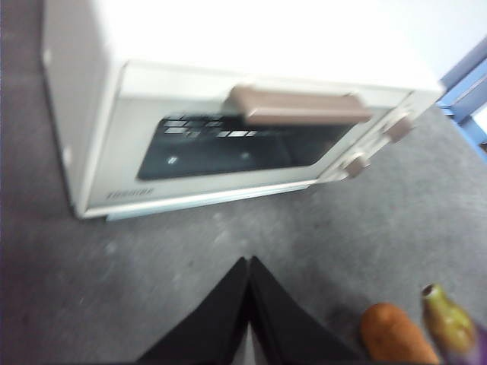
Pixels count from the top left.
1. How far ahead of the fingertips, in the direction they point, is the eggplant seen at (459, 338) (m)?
0.126
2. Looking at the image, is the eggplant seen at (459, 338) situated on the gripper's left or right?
right
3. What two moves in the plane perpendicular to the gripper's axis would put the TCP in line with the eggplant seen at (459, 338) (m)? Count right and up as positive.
(0.178, -0.157)
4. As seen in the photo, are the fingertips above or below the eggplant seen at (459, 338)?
above
